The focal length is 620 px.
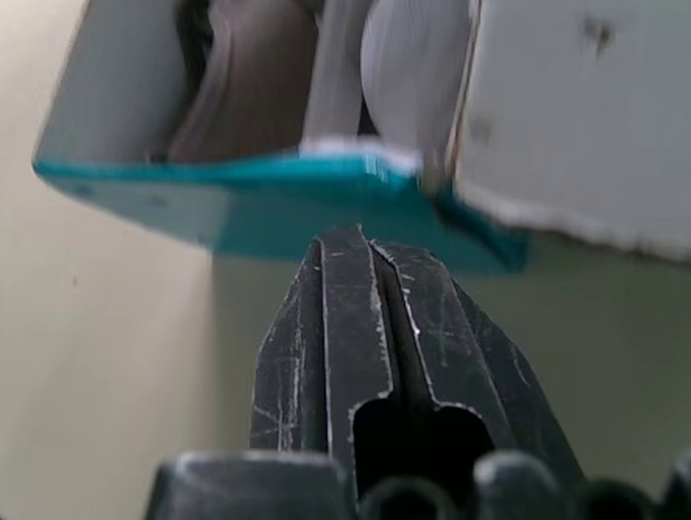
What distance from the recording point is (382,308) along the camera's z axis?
2.79 inches

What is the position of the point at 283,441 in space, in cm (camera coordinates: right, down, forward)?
(-0.6, 1.7, 6.0)

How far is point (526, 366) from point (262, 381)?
0.097 ft

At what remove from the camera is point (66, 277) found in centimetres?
22.9

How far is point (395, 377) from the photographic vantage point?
63 millimetres

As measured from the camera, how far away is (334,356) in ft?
0.209

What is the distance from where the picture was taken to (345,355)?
64mm

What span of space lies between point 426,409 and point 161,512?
0.089 ft

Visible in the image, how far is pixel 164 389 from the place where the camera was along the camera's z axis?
195mm

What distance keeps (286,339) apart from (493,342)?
0.93 inches

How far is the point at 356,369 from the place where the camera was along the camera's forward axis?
0.206 ft

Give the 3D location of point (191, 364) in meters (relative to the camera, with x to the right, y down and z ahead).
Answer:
(-0.048, 0.032, 0.193)

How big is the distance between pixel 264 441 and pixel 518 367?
0.029m

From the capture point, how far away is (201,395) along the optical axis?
188 millimetres
